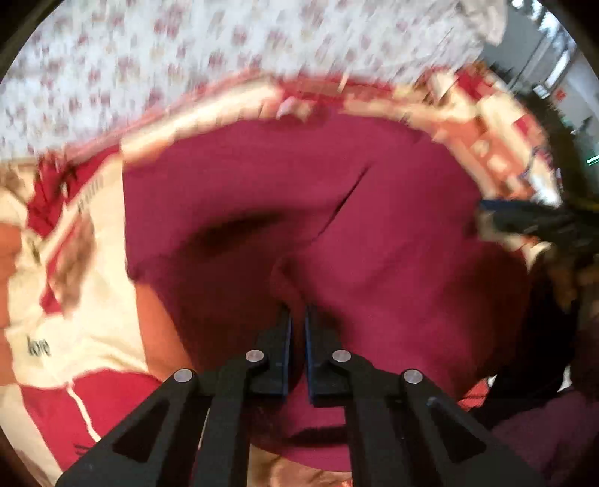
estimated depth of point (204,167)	20 cm
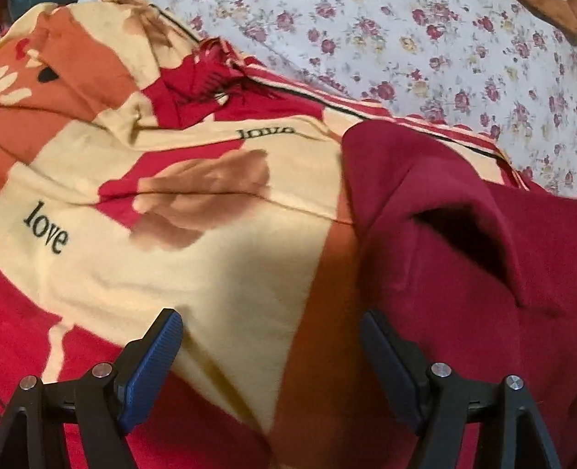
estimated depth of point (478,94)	29 cm
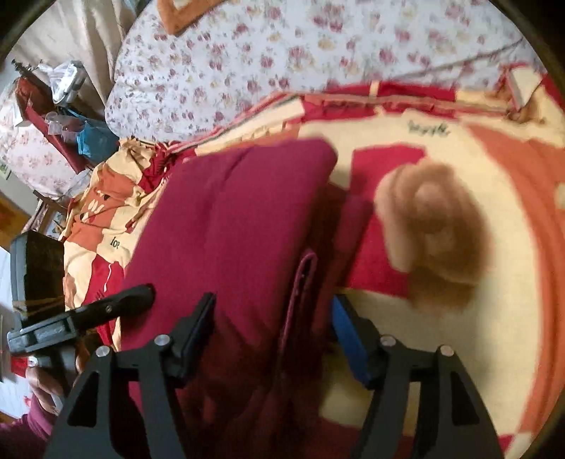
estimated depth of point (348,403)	10 cm
